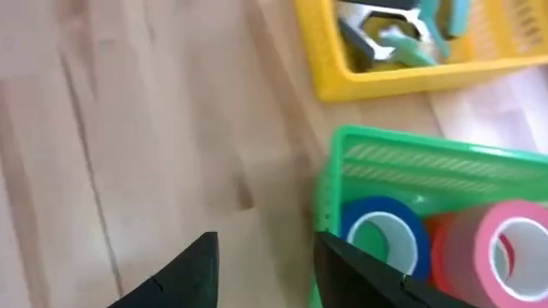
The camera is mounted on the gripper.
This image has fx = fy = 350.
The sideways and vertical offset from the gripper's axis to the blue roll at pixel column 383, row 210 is 7 centimeters to the right and 2 centimeters down.
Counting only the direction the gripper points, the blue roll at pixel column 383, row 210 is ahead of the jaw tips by 8 centimeters.
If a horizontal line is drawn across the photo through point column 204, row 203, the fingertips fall below it.
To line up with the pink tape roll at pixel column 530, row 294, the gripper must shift right.
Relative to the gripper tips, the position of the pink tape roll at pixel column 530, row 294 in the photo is lower.
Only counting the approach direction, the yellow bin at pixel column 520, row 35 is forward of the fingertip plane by 15 centimeters.
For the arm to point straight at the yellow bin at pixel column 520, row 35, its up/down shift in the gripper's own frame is 7 centimeters up.
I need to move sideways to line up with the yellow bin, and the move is 17 centimeters to the right.
